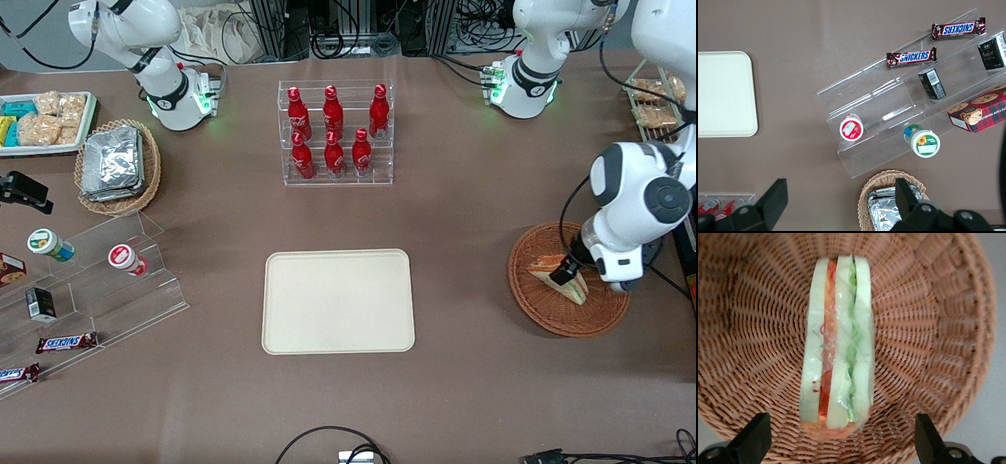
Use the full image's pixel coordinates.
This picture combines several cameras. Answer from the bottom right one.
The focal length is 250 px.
hand-cam up/down offset from the gripper axis to the basket located at 735,309:
up: 6.5 cm
side shift to align with the basket located at 735,309:
left: 12.2 cm
gripper translation to the sandwich located at 839,348:
left: 0.4 cm, then up: 4.4 cm, then forward: 1.2 cm
fingertips to the basket located at 735,309 along approach axis:
10.9 cm
